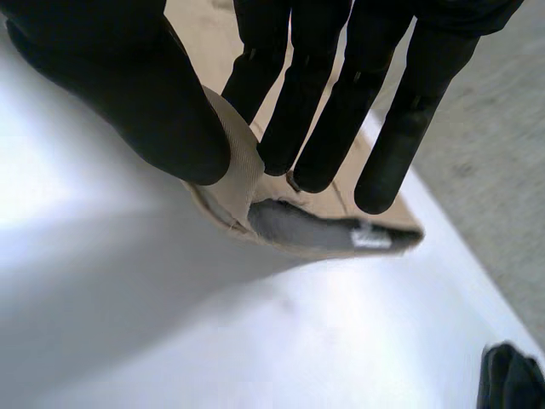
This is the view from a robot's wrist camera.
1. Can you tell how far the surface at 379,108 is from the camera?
Close to 67 centimetres.
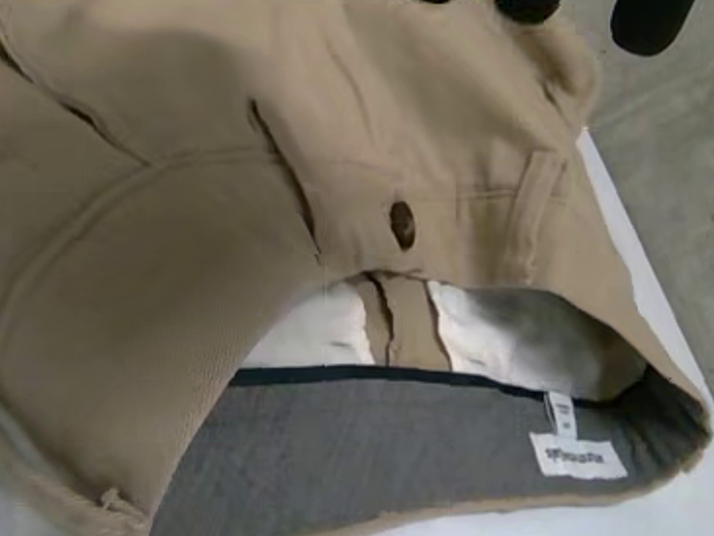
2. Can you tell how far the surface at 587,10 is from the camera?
Close to 64 centimetres.
